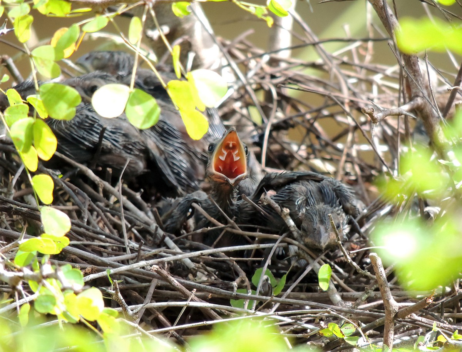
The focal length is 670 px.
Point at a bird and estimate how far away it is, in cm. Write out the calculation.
Pixel: (304, 207)
Endpoints: (240, 202), (358, 215)
Size in the image = sqrt((358 - 240)^2 + (215 - 202)^2) = 119 px
Physical size: about 11.3 cm
Distance = focal length * physical size / size in the image = 670 * 11.3 / 119 = 63.6 cm
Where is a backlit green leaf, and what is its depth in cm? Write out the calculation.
Pixel: (59, 100)
Endpoints: (40, 85), (74, 112)
Size in the image = sqrt((74 - 40)^2 + (112 - 85)^2) = 43 px
Physical size: about 2.6 cm
Distance = focal length * physical size / size in the image = 670 * 2.6 / 43 = 40.5 cm
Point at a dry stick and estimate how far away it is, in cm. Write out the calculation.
Pixel: (128, 206)
Endpoints: (56, 152), (195, 267)
Size in the image = sqrt((195 - 56)^2 + (267 - 152)^2) = 180 px
Physical size: about 17.4 cm
Distance = focal length * physical size / size in the image = 670 * 17.4 / 180 = 64.8 cm
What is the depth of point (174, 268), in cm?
58.0
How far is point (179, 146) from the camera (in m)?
0.746
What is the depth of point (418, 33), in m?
0.288
